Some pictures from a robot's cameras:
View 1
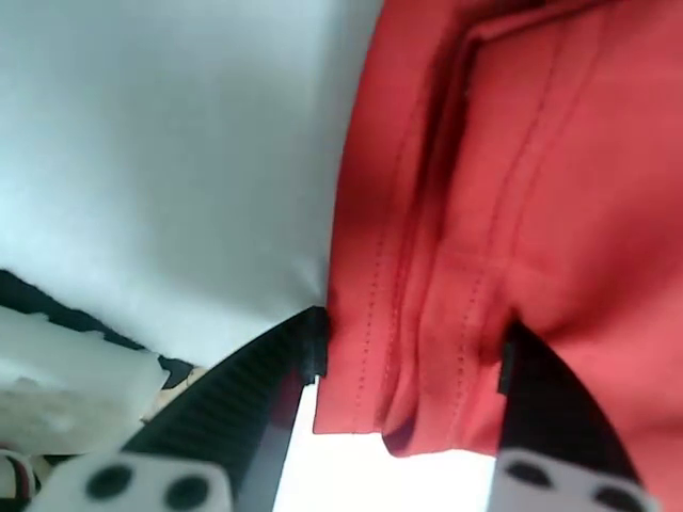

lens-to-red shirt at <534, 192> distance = 0.100 m
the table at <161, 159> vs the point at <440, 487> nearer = the table at <161, 159>
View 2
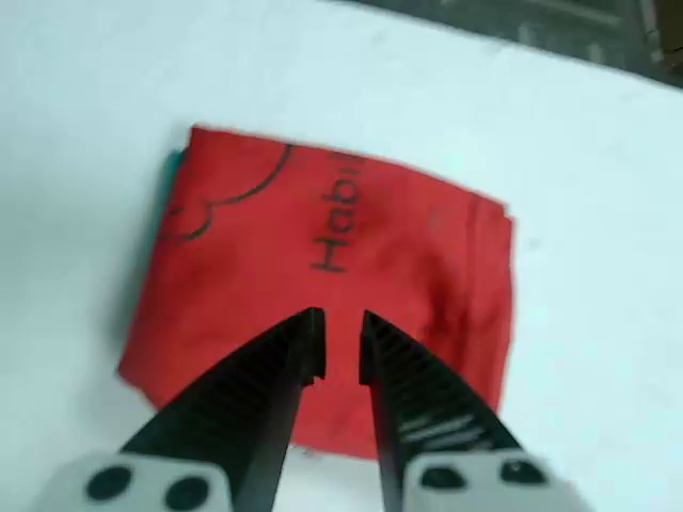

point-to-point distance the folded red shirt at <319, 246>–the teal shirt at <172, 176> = 0.087 m
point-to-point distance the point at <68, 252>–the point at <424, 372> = 0.195 m
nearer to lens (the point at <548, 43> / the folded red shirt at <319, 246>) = the folded red shirt at <319, 246>
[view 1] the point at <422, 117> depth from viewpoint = 0.093 m
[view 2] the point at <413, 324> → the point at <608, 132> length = 0.223 m
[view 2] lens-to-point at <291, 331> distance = 0.123 m
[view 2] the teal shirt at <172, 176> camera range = 0.250 m
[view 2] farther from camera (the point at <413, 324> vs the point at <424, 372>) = the point at <413, 324>
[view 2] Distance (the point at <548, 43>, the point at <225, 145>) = 1.315 m
